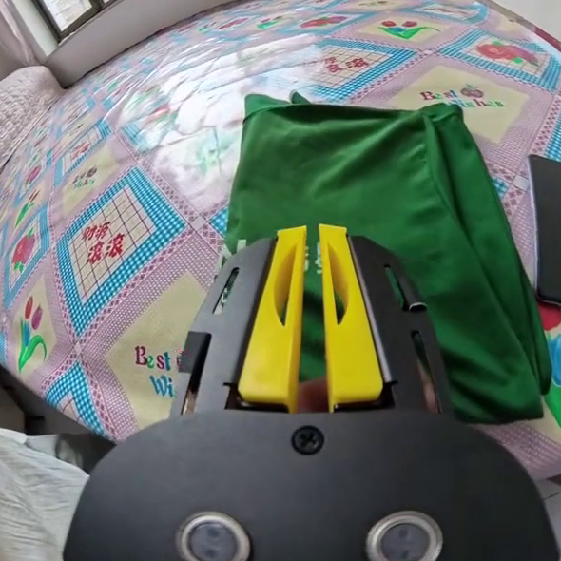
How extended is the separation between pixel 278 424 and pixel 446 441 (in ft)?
0.12

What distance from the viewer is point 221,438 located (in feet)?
0.17

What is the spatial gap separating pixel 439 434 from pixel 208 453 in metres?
0.05

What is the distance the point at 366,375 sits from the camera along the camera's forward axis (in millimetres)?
66

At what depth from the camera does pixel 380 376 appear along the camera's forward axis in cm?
6.5

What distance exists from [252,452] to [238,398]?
0.02 metres

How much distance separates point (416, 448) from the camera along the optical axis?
4.5cm

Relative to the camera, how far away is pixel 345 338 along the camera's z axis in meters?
0.07

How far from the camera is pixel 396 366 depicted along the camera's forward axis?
6.6 centimetres

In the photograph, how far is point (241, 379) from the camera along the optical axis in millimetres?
69

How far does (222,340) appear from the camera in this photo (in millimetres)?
78

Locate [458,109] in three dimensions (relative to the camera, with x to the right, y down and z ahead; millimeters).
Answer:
(213, -199, 230)

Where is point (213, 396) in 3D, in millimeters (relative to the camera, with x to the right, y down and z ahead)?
(-17, 30, 66)

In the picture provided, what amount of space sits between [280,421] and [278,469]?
1.0 centimetres

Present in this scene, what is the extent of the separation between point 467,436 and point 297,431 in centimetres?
3.6

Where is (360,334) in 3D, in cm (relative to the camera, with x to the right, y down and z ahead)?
(2.3, 1.6, 7.5)

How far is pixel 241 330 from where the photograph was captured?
8.0cm
